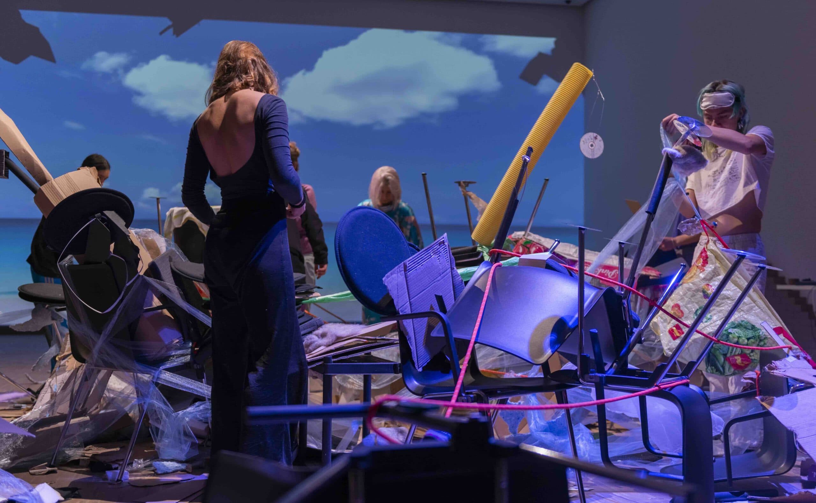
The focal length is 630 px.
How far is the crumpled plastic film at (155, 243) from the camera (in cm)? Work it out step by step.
Endpoints: (131, 228), (185, 258)
Real size ≈ 27.4 cm
Size in pixels = √((185 - 131)² + (258 - 228)²) = 62 px
Distance from the camera = focal length · real size / size in pixels = 630 · 27.4 / 62 = 278.4 cm
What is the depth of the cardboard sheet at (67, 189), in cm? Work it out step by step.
Endpoints: (36, 204), (96, 171)
Real size ≈ 29.2 cm
Size in pixels = √((96 - 36)² + (204 - 171)²) = 68 px
Distance from the camera = focal length · real size / size in pixels = 630 · 29.2 / 68 = 270.5 cm
